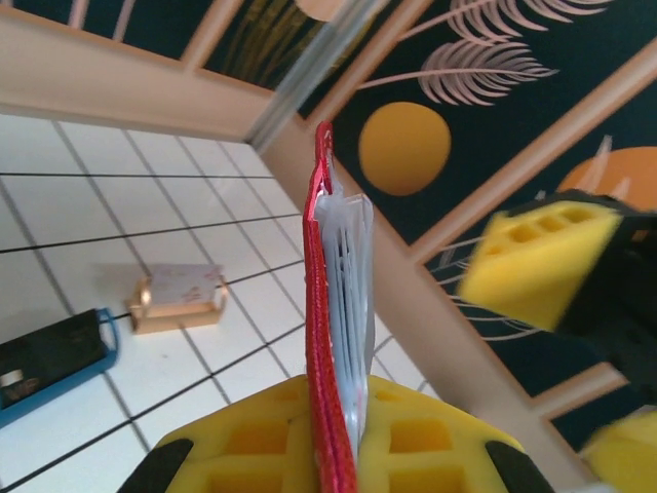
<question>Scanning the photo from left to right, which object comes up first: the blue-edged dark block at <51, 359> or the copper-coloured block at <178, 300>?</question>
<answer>The blue-edged dark block.</answer>
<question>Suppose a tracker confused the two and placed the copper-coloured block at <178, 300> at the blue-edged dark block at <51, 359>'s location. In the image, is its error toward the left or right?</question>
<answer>Left.</answer>
